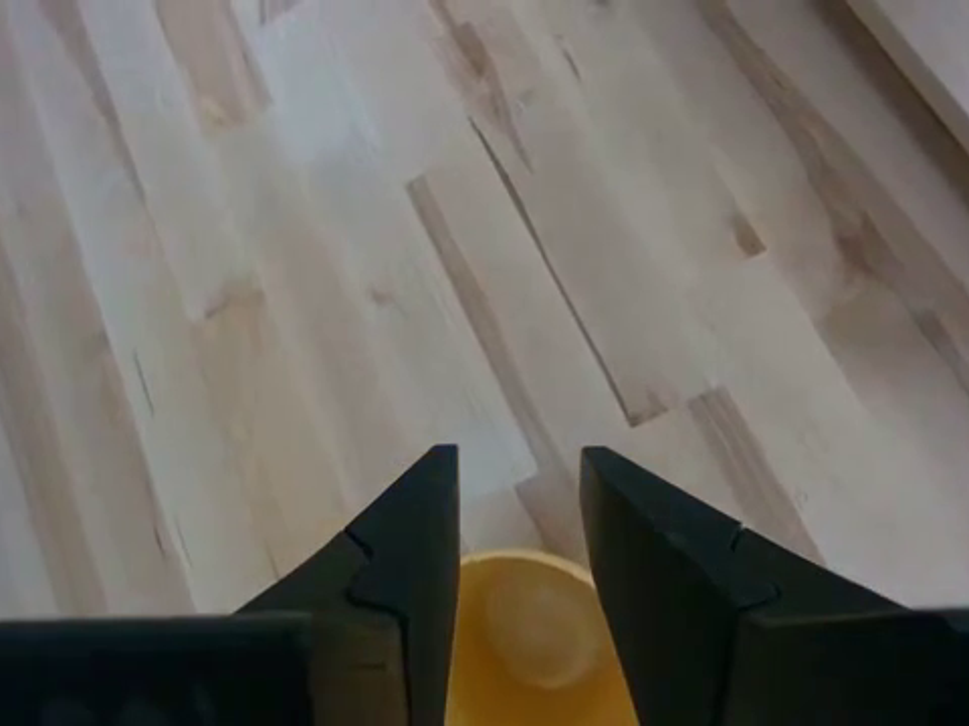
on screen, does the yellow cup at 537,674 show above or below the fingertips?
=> Below.
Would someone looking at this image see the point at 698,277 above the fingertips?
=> Yes.
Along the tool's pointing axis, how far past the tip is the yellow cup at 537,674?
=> 118mm.
